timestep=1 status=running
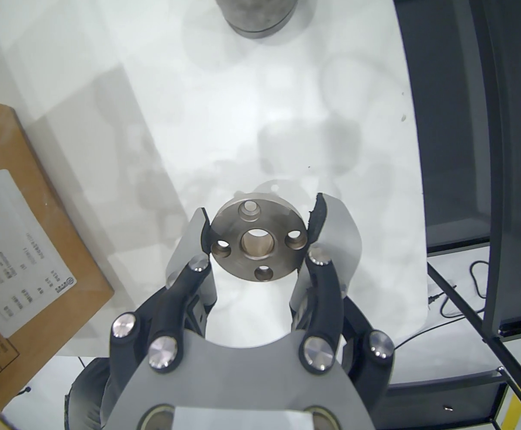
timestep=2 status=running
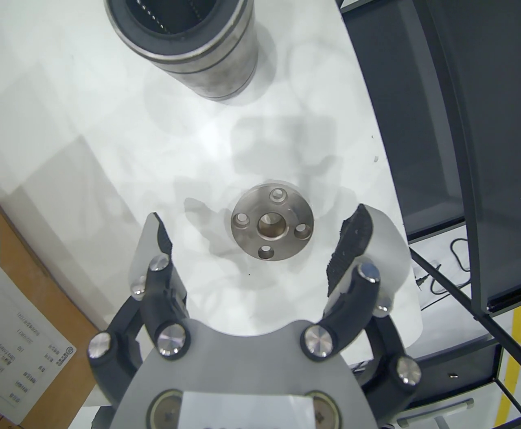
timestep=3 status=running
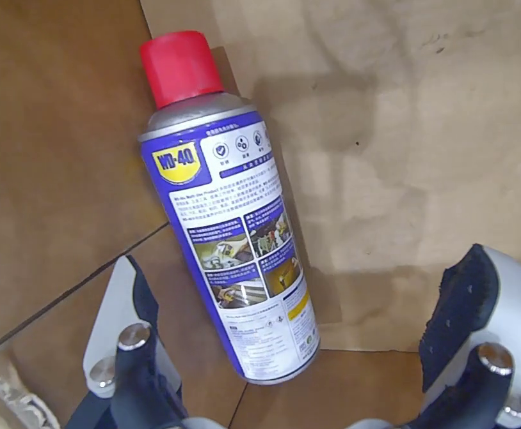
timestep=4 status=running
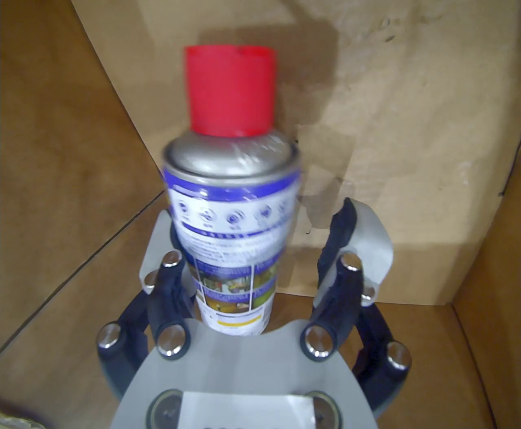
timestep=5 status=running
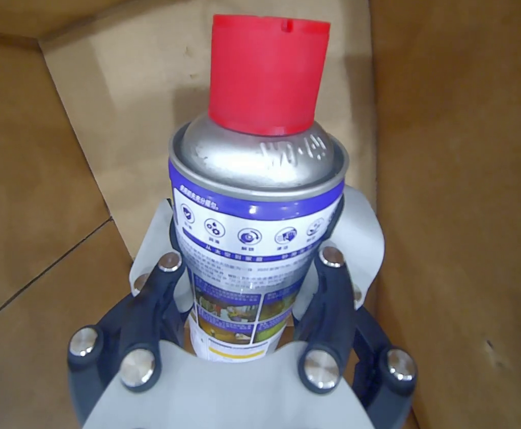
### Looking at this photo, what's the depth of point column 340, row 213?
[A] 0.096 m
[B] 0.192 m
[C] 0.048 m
[A]

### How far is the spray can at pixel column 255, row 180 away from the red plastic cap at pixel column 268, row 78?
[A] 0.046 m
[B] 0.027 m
[B]

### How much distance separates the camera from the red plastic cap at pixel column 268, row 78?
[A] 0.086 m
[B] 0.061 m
[B]

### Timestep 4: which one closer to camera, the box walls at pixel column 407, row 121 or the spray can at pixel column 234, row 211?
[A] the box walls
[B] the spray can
[B]

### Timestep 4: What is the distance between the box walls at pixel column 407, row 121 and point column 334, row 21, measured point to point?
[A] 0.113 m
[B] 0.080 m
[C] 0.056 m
[C]

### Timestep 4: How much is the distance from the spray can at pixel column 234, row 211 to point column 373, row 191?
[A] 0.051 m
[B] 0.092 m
[B]

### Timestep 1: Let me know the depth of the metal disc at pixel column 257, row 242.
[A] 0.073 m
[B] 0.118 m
[B]

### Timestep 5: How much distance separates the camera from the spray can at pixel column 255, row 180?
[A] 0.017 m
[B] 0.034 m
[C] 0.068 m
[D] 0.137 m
[C]

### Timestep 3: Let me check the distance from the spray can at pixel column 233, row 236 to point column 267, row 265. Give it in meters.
0.024 m

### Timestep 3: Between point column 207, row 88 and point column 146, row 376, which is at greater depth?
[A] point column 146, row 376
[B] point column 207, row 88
[B]

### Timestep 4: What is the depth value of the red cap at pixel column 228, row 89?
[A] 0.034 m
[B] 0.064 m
[B]

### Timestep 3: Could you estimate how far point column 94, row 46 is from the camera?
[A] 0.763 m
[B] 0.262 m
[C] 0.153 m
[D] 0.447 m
[C]

